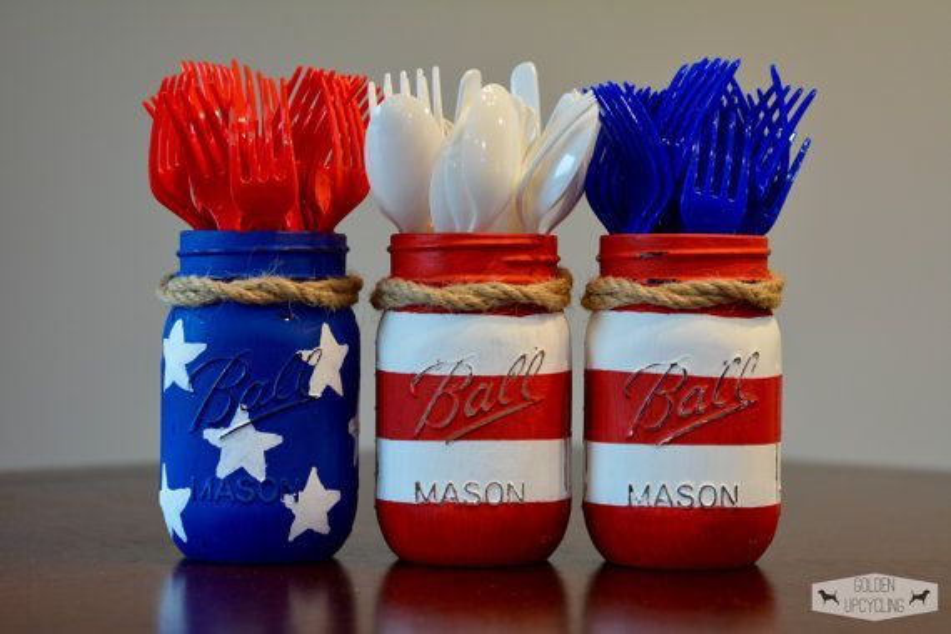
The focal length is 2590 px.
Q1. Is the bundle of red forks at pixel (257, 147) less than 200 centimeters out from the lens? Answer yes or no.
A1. Yes

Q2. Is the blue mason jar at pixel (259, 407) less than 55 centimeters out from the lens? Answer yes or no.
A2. No

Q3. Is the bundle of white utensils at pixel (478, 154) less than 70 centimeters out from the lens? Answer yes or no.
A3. No

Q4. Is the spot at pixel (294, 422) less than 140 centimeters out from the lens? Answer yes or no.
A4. Yes

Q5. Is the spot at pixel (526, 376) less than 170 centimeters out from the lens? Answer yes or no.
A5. Yes

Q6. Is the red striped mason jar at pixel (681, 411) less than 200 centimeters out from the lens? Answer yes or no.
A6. Yes

